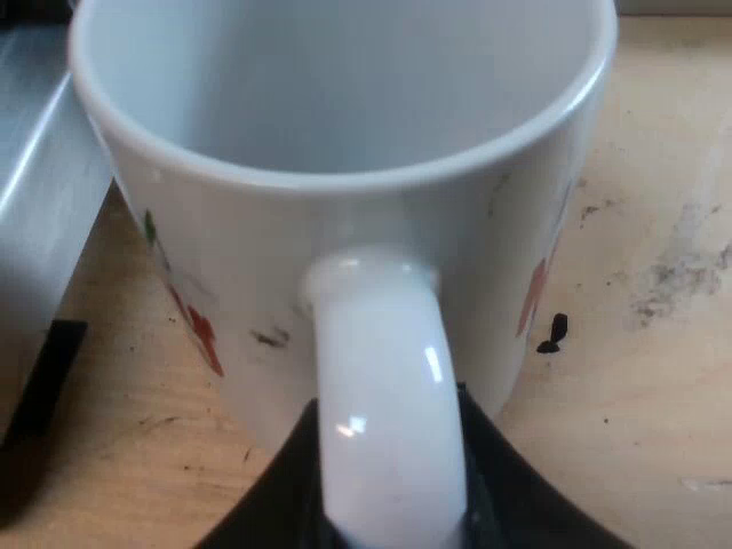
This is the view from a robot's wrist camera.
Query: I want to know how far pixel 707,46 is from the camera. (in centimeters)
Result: About 24.1 centimeters.
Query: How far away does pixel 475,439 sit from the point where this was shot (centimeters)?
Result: Around 8.5 centimeters.
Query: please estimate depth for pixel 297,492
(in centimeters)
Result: The depth is 7.6 centimeters.
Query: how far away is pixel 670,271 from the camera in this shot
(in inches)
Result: 7.7 inches from the camera.
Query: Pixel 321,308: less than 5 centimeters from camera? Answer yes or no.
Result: no
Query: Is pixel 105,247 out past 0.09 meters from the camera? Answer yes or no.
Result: yes
